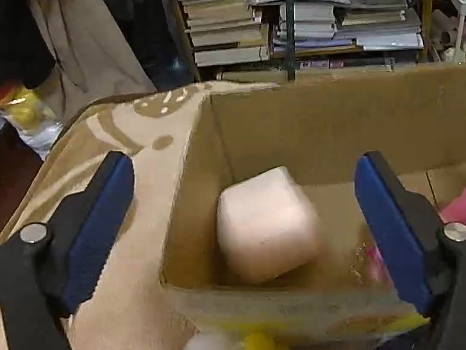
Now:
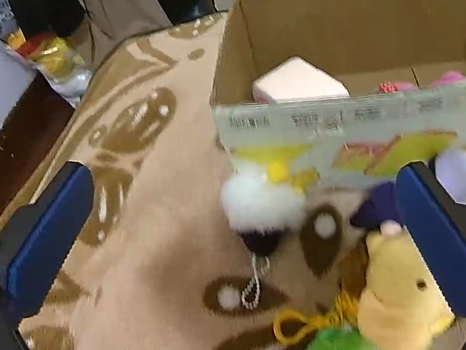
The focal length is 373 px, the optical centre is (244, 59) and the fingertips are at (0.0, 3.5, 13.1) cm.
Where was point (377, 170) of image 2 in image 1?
[382, 330]
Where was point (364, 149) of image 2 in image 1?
[369, 320]
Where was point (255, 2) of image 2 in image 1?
[230, 101]
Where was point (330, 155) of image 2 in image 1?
[325, 325]
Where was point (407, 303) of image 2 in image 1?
out of view
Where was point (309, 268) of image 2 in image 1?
out of view
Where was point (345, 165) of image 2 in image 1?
[343, 331]
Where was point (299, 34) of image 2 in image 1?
[285, 137]
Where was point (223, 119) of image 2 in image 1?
[178, 300]
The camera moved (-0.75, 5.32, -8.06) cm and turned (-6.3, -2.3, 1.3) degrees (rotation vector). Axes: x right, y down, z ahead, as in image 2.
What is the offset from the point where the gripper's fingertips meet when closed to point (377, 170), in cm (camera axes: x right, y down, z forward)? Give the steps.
Match in image 1: (382, 330)
Lens distortion: too large to triangulate
Depth ≈ 25.5 cm
Right of the camera ≈ 9.8 cm
Down from the camera ≈ 8.2 cm
From the fingertips = (right, down, depth) - fingertips = (9.8, 8.2, 25.5) - (0.0, 3.5, 13.1) = (9.8, 4.7, 12.4) cm
Between the fingers? no
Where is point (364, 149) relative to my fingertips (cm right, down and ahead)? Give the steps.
Match in image 1: (369, 320)
Lens distortion: too large to triangulate
Depth ≈ 23.9 cm
Right of the camera ≈ 8.1 cm
Down from the camera ≈ 6.1 cm
From the fingertips = (right, down, depth) - fingertips = (8.1, 6.1, 23.9) - (0.0, 3.5, 13.1) = (8.1, 2.6, 10.8) cm
Between the fingers? no
